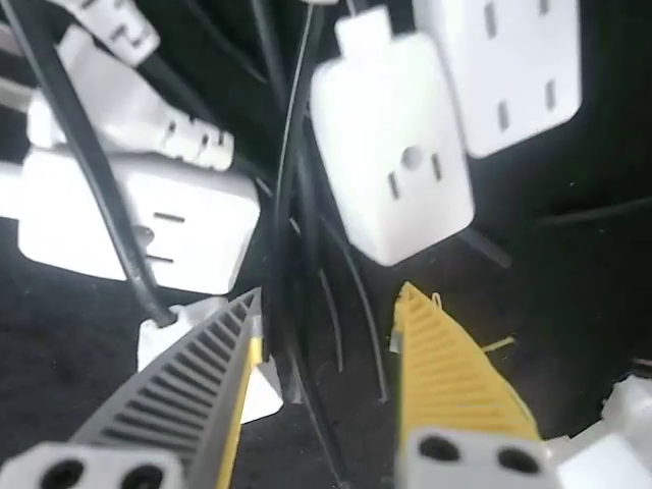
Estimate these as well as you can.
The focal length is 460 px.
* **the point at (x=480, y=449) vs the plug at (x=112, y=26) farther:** plug at (x=112, y=26)
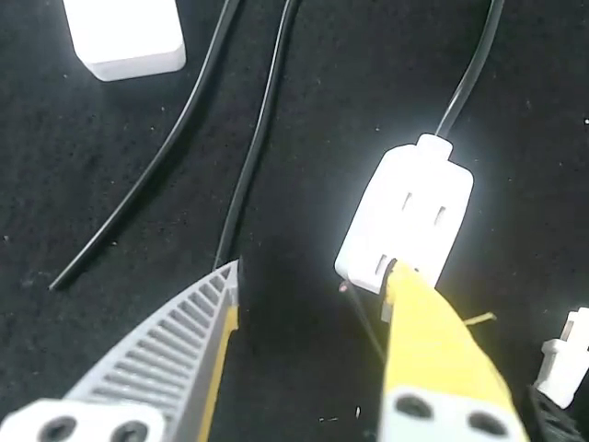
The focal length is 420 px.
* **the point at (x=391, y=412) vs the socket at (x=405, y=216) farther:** socket at (x=405, y=216)
